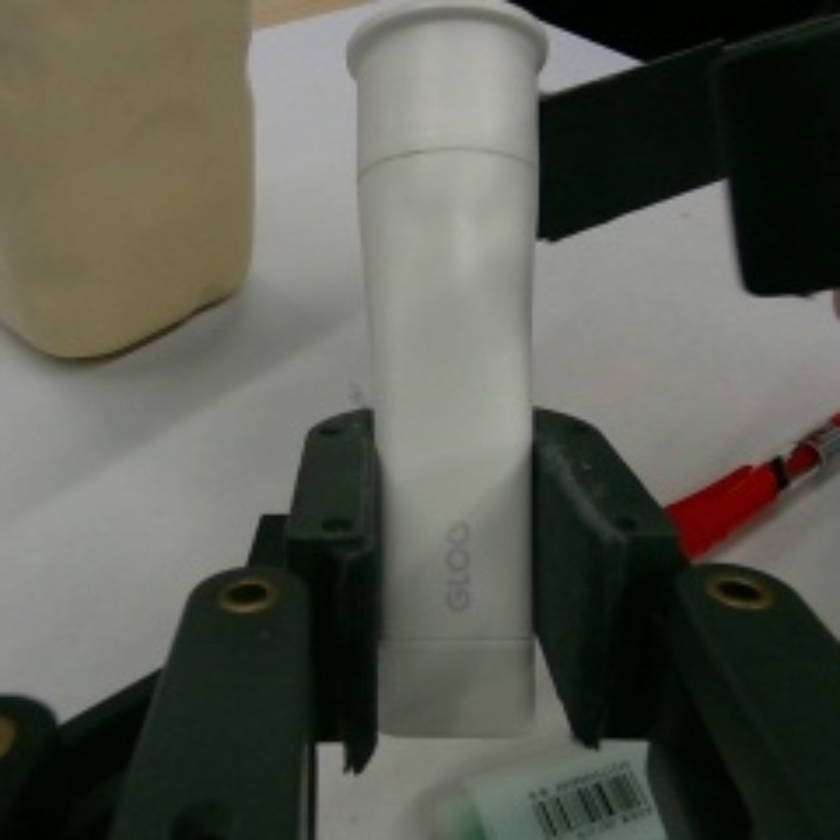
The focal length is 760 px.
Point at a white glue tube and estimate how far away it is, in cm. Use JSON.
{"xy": [446, 351], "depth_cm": 8.0}
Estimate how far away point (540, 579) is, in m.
0.080
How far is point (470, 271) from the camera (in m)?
0.080
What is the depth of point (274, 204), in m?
0.321
